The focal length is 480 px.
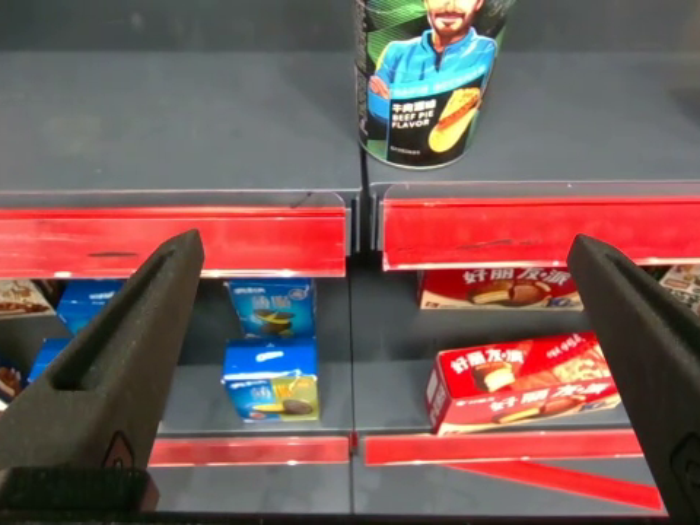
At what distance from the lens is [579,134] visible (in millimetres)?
266

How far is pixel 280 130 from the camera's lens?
0.279 m

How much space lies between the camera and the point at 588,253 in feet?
0.379

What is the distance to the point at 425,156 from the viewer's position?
0.245 m

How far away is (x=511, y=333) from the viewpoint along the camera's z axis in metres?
0.582

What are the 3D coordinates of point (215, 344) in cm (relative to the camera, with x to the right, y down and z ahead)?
(-16.7, 10.2, 59.2)

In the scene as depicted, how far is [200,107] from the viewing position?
0.964 feet

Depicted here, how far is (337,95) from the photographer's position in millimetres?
298

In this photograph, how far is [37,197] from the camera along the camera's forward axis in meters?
0.252

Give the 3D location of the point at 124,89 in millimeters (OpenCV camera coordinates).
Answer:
(-145, -111, 306)

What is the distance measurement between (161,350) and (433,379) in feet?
1.427

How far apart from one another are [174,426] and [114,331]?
1.662 feet

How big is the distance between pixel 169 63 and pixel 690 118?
328mm

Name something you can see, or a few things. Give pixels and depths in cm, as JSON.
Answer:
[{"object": "green label", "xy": [430, 80], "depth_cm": 21.4}]

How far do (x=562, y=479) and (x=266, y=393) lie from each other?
0.493 meters

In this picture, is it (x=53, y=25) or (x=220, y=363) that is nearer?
(x=53, y=25)

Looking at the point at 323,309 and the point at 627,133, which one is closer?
the point at 627,133
